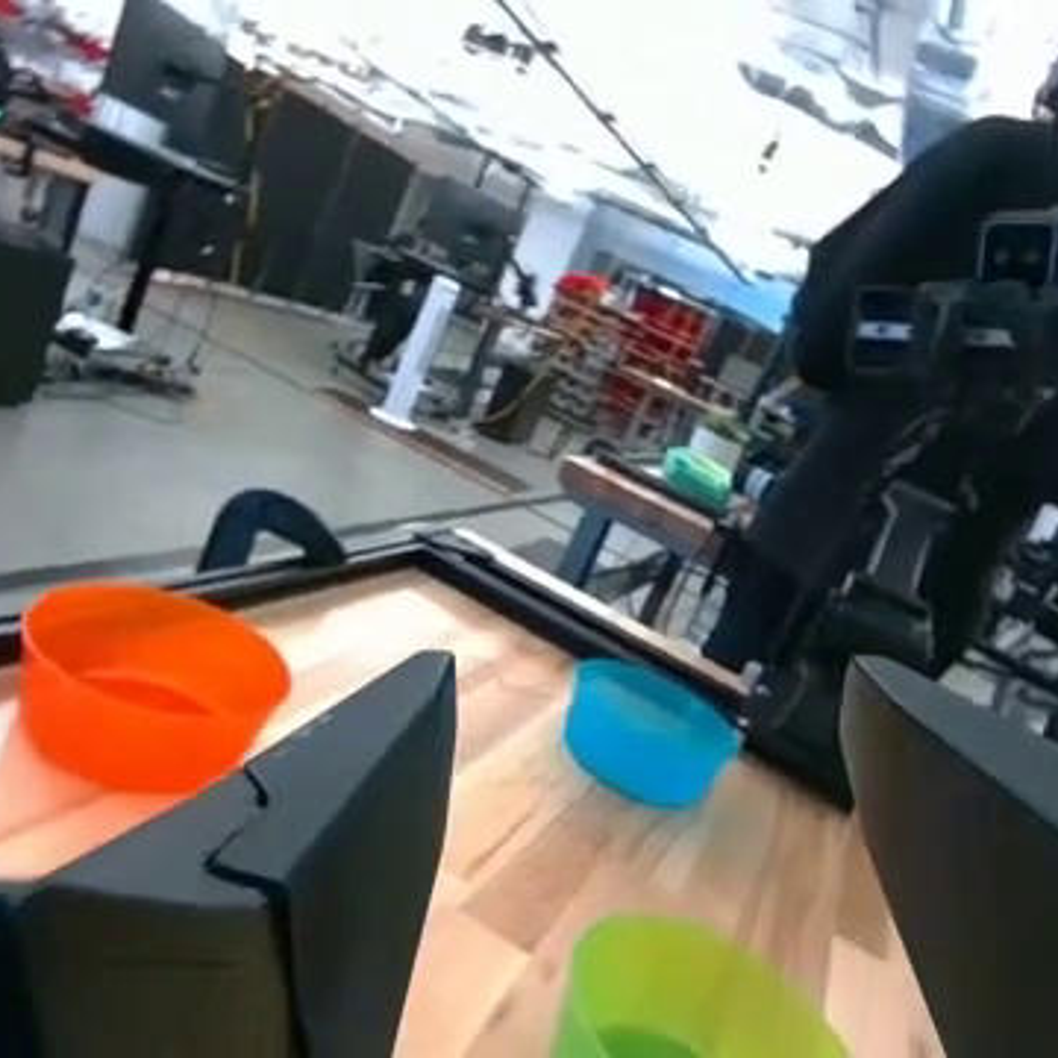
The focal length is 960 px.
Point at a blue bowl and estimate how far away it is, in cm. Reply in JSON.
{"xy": [653, 745], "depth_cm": 61.2}
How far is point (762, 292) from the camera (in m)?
5.229
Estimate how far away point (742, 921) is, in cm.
52.7
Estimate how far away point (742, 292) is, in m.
5.254
